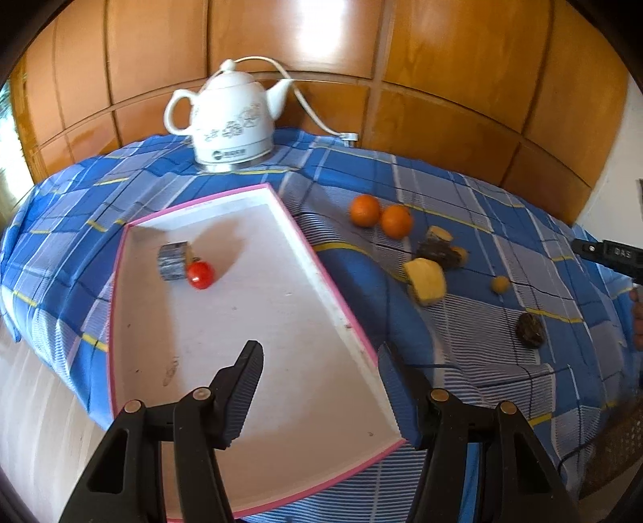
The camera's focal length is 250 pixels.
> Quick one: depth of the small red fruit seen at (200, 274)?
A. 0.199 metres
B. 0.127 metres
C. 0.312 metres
A
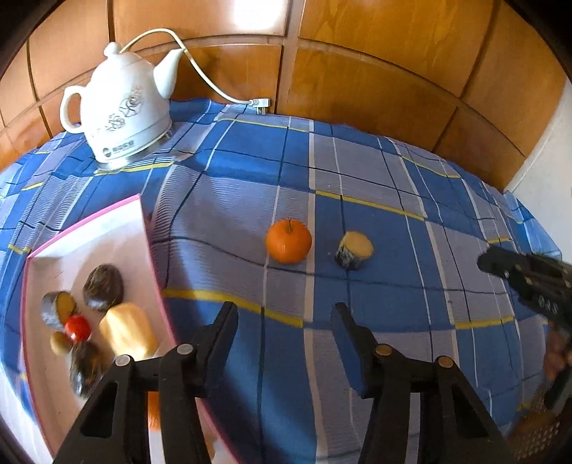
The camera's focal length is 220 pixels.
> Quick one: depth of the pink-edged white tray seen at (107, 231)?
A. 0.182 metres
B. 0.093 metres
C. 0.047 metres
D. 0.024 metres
A
